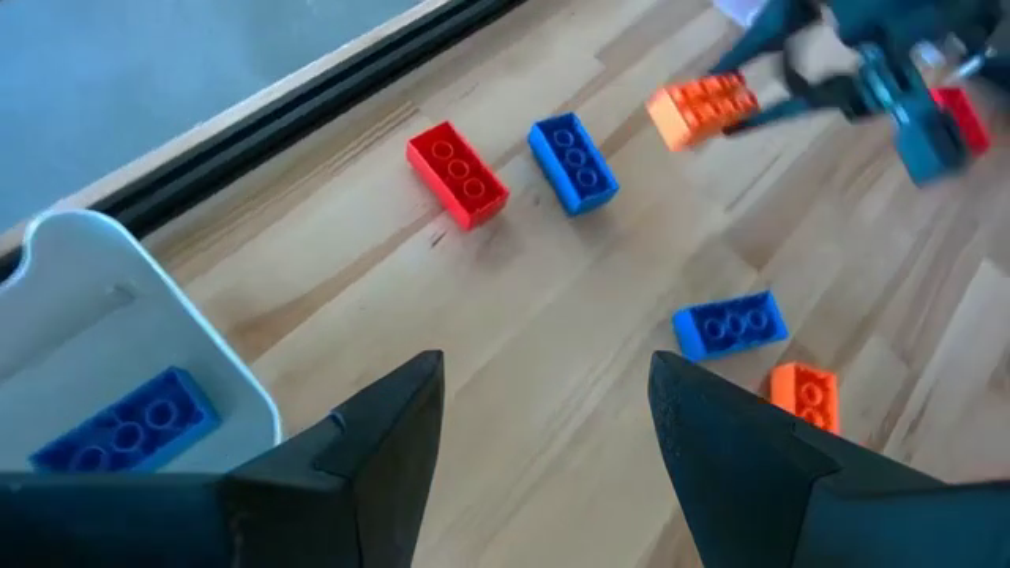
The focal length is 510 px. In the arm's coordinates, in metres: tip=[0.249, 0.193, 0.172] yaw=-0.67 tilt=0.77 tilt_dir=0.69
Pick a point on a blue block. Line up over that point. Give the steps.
Blue block: at (128, 425)
Spot straight below the gripper: (458, 453)
Error right in the image: about -0.154 m
Error up in the image: about 0.007 m
Image right, in the arm's axes = (cos(yaw), sin(yaw)) = (cos(-0.67), sin(-0.67)) = (0.784, -0.621)
Image up, in the arm's axes = (-sin(yaw), cos(yaw)) = (0.621, 0.784)
Move = error right * image right + error up * image up = -0.154 * (0.784, -0.621) + 0.007 * (0.621, 0.784) = (-0.116, 0.101) m
New position = tip + move = (0.249, 0.193) + (-0.116, 0.101) = (0.133, 0.294) m
Length of the move = sqrt((-0.116)^2 + 0.101^2) = 0.154 m
Already lined up (within 0.02 m)? 0.154 >= 0.02, so no
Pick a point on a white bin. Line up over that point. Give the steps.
White bin: at (95, 300)
Spot straight below the gripper: (458, 453)
Error right in the image: about -0.187 m
Error up in the image: about 0.066 m
Image right, in the arm's axes = (cos(yaw), sin(yaw)) = (cos(-0.67), sin(-0.67)) = (0.784, -0.621)
Image up, in the arm's axes = (-sin(yaw), cos(yaw)) = (0.621, 0.784)
Move = error right * image right + error up * image up = -0.187 * (0.784, -0.621) + 0.066 * (0.621, 0.784) = (-0.106, 0.168) m
New position = tip + move = (0.249, 0.193) + (-0.106, 0.168) = (0.143, 0.361) m
Length of the move = sqrt((-0.106)^2 + 0.168^2) = 0.199 m
Already lined up (within 0.02 m)? 0.199 >= 0.02, so no
